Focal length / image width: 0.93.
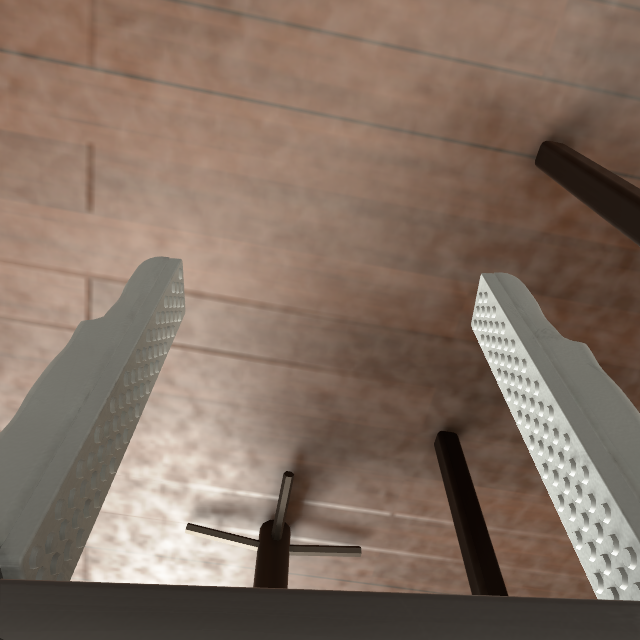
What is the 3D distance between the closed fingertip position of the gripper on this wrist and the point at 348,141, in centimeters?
96.3

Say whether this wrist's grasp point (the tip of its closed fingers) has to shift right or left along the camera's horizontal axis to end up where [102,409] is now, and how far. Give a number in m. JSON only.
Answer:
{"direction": "left", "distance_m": 0.040}

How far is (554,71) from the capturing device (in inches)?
40.29

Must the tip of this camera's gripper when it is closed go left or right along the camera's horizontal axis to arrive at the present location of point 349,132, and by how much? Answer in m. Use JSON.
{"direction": "right", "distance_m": 0.050}

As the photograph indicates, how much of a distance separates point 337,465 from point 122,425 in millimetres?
1360

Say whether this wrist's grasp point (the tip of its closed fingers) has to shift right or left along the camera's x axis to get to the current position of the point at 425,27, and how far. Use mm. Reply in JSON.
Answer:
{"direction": "right", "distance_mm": 171}

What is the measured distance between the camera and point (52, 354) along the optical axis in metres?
1.288

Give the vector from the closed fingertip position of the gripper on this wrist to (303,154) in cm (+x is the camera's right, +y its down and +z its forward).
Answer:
(-3.3, -29.2, 92.1)

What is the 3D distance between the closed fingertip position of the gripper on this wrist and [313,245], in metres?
1.013

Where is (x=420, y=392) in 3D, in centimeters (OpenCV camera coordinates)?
(22.3, 16.1, 133.4)

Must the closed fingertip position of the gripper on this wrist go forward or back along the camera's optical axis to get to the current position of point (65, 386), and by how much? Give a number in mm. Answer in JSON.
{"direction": "back", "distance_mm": 62}

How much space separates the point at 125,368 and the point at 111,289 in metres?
1.168

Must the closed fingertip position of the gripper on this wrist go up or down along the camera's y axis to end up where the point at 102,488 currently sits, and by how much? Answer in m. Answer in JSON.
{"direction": "down", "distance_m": 0.037}

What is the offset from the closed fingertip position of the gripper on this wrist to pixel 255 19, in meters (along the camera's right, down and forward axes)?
(-0.109, -0.485, 0.818)

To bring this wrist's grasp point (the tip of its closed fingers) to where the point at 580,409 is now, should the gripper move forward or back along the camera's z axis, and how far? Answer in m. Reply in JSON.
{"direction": "back", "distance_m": 0.059}

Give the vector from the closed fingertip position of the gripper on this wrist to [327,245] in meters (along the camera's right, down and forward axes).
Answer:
(0.012, -0.137, 1.003)

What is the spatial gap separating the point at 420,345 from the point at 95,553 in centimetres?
101.9

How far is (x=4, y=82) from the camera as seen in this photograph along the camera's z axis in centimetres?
103.2

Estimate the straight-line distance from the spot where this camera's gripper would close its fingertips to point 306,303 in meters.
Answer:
1.063

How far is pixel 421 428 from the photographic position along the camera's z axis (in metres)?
1.381
